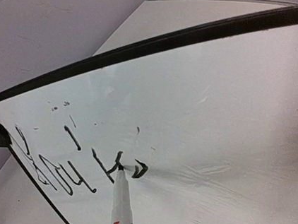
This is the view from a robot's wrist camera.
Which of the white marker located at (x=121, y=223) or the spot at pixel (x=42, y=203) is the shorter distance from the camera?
white marker located at (x=121, y=223)
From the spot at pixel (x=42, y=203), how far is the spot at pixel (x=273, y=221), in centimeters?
37.8
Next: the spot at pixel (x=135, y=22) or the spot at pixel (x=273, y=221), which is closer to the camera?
spot at pixel (x=273, y=221)
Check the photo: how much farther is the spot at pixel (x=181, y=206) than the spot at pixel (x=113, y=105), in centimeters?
2.5
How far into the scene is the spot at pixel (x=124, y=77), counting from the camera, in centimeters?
10.6
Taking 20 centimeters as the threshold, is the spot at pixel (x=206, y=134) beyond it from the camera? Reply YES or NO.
NO
